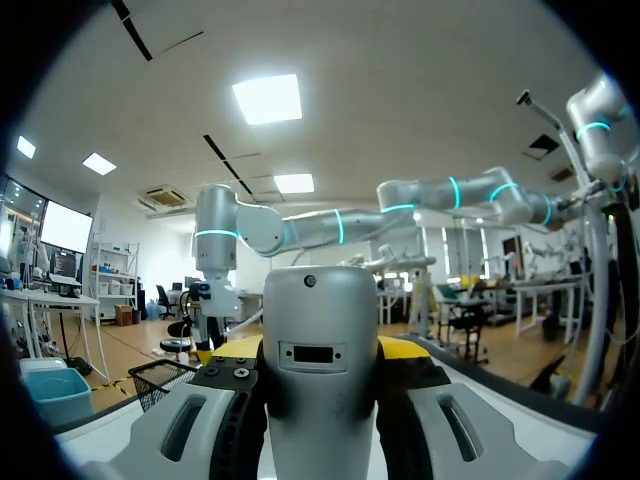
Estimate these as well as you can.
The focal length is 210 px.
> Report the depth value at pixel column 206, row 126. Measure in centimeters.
179.7 cm
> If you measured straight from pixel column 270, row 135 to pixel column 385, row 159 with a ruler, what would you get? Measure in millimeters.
1593 mm
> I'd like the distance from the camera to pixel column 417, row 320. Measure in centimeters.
204.4 cm
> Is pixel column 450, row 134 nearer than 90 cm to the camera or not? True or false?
False
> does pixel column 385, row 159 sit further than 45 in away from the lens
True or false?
True
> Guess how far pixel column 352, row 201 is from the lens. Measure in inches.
163.2 in
